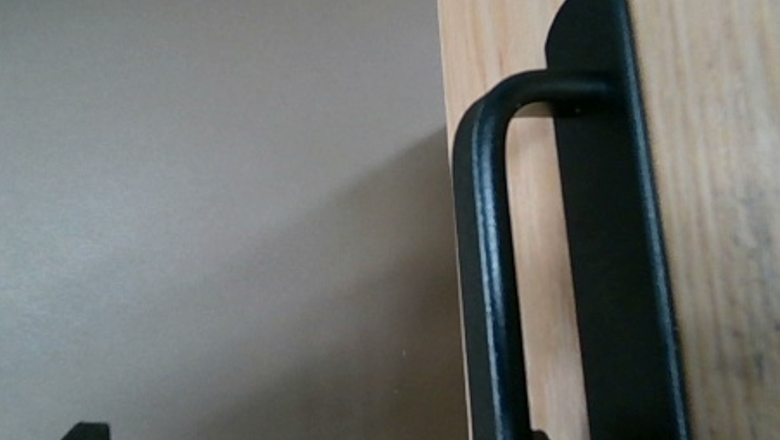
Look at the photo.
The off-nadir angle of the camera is 19 degrees.
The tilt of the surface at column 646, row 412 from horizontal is 89 degrees.
